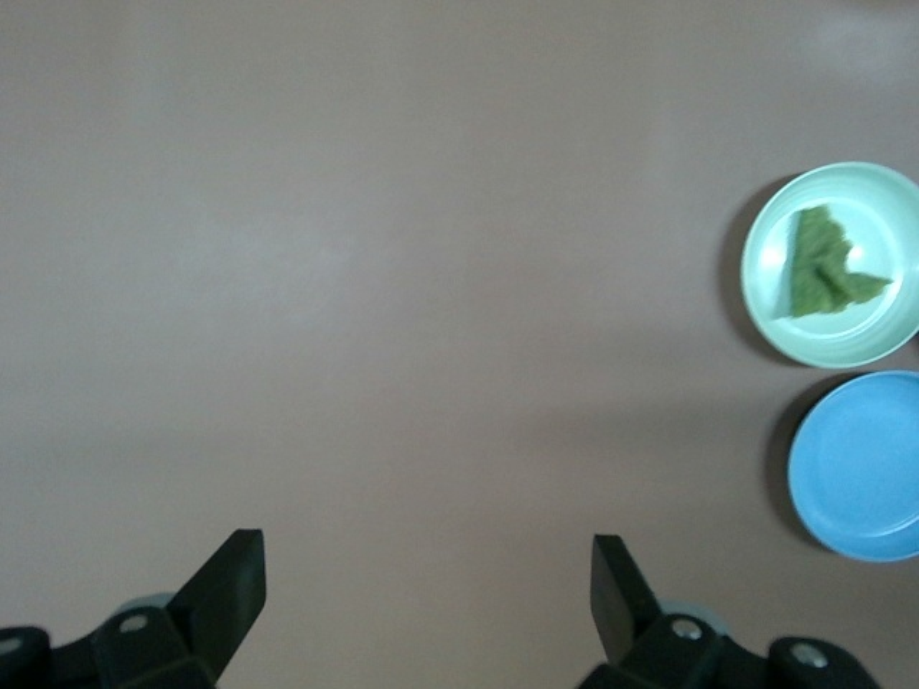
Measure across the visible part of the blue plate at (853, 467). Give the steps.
True span ≈ 18.4 cm
Edge pixels: (853, 379), (853, 557)
Span in the image = 557 - 379 = 178 px
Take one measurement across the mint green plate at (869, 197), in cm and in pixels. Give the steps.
True span ≈ 19.5 cm
Edge pixels: (829, 165), (829, 366)
Span in the image = 366 - 165 = 201 px
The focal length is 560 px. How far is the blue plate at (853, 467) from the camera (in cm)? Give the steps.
Distance = focal length * true span / span in the image = 560 * 18.4 / 178 = 57.9 cm
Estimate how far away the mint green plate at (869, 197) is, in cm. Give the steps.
Distance = focal length * true span / span in the image = 560 * 19.5 / 201 = 54.3 cm
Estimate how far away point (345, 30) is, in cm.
54.1
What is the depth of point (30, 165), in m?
0.553
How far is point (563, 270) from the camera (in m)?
0.561
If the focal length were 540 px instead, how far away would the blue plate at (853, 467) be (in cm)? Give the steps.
Distance = focal length * true span / span in the image = 540 * 18.4 / 178 = 55.8 cm
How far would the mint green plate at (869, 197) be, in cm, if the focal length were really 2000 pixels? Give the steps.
Distance = focal length * true span / span in the image = 2000 * 19.5 / 201 = 194.0 cm
